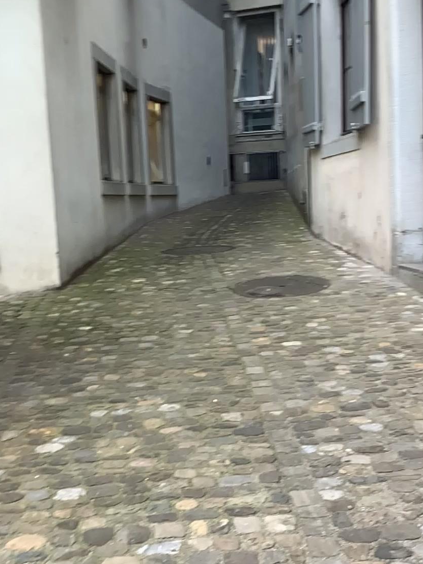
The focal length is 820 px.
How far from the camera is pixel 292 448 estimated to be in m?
3.14

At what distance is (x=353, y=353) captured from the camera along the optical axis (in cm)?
424

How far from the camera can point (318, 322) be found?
4.89m

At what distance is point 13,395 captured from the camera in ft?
13.0

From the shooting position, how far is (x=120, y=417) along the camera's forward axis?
3562 mm

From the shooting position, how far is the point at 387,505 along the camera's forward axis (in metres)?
2.66

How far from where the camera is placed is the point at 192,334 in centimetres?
484

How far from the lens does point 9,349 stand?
4729 millimetres
